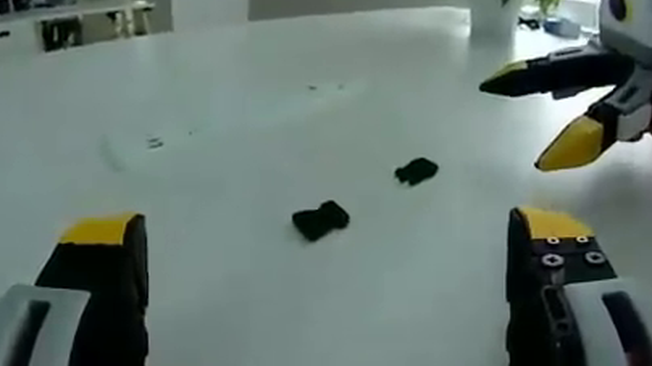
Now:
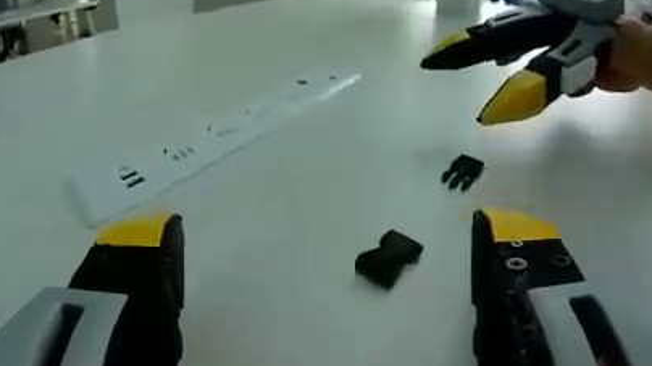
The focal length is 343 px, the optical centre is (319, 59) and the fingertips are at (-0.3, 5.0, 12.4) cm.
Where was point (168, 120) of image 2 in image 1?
[208, 119]
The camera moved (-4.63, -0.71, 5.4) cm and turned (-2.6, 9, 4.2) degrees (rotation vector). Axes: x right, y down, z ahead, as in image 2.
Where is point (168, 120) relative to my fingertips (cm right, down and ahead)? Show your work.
Match in image 1: (208, 119)
Lens distortion: too large to triangulate
Depth ≈ 26.9 cm
Right of the camera ≈ -12.8 cm
Down from the camera ≈ 5.1 cm
Offset = (right, down, depth) − fingertips = (-12.8, 5.1, 26.9) − (-0.3, 5.0, 12.4) = (-12.5, 0.1, 14.5) cm
Between the fingers? no
